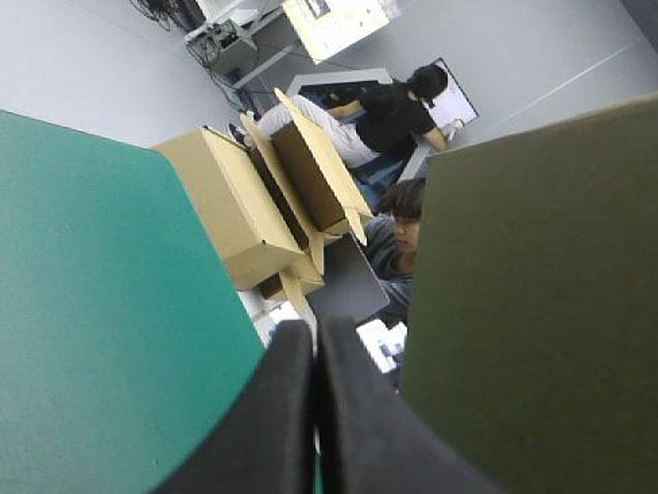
<question>How far off is the spot at (x=70, y=412) from whoever took this picture?</question>
<answer>approximately 55.5 cm</answer>
<question>The spot at (x=147, y=178) and the spot at (x=544, y=66): which is further from the camera?</question>
<answer>the spot at (x=544, y=66)</answer>
<question>What distance is the spot at (x=212, y=269) from the camera at?</question>
<answer>approximately 95.5 cm</answer>
<question>I'd like the distance from the camera to the spot at (x=151, y=201).</question>
<answer>approximately 89.3 cm</answer>
